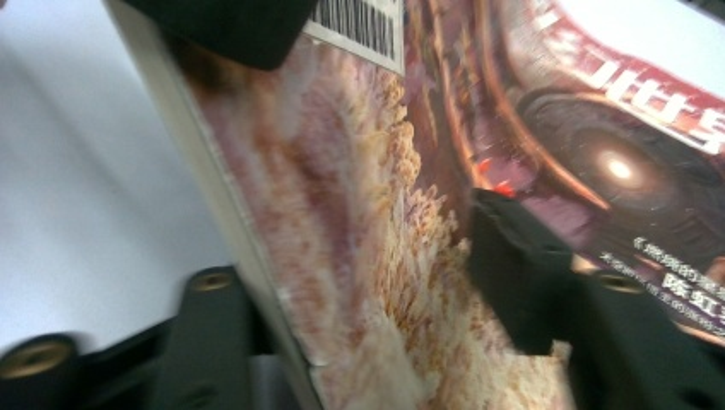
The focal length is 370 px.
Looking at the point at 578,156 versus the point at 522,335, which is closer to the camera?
the point at 522,335

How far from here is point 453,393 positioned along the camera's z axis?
0.092 meters

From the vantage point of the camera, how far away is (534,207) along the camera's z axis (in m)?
0.122

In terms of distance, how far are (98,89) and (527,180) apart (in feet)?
0.505

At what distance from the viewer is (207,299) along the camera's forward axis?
63mm

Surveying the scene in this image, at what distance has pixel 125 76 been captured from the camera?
0.136 meters

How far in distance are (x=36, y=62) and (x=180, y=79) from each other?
0.111 m

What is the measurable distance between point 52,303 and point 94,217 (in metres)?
0.025

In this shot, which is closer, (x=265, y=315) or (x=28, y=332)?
(x=265, y=315)

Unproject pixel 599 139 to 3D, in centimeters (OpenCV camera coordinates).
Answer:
(10.5, -2.9, 16.3)

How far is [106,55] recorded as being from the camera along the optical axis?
5.48 inches

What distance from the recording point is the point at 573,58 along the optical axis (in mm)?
198

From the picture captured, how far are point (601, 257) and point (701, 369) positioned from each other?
8.7 centimetres

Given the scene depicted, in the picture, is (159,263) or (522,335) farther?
(159,263)

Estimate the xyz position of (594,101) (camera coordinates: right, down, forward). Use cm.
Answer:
(11.3, -5.0, 18.0)

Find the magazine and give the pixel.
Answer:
(359,257)

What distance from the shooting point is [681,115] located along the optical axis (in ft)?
0.606

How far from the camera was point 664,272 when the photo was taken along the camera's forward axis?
127mm
